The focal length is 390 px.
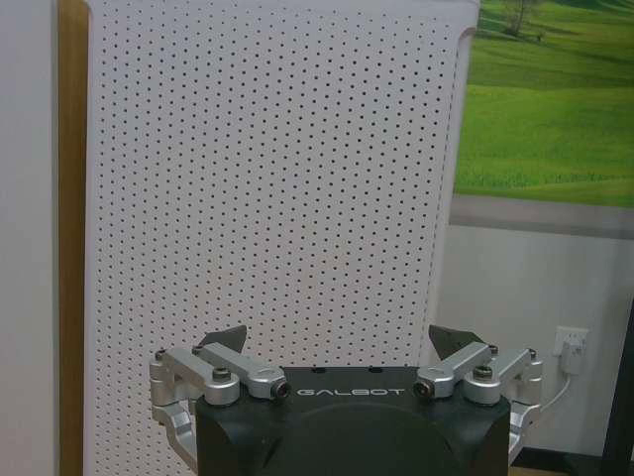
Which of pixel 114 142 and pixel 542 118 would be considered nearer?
pixel 114 142

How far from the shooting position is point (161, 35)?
0.534m

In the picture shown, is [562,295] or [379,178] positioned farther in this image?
[562,295]

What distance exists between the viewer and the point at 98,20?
1.756 feet

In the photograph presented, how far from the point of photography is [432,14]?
0.512m

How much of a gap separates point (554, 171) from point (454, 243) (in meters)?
0.318

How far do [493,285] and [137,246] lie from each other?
90.2cm

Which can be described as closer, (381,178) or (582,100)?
(381,178)

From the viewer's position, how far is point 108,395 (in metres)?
0.616

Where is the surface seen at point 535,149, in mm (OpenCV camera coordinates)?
(569, -250, 1017)

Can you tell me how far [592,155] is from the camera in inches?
39.71

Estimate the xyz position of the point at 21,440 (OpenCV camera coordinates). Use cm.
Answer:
(-52.6, 34.7, 68.8)

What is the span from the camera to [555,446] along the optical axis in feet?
3.635

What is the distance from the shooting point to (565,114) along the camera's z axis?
3.287ft

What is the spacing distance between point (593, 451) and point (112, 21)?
1.499 meters

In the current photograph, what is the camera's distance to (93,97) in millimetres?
556

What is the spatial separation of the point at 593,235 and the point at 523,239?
0.182 metres

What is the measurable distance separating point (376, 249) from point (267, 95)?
0.865 ft

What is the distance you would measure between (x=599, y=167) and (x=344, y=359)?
2.947 ft

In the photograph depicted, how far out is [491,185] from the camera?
1.037m

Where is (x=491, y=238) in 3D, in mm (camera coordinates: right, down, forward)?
(469, -16, 1053)
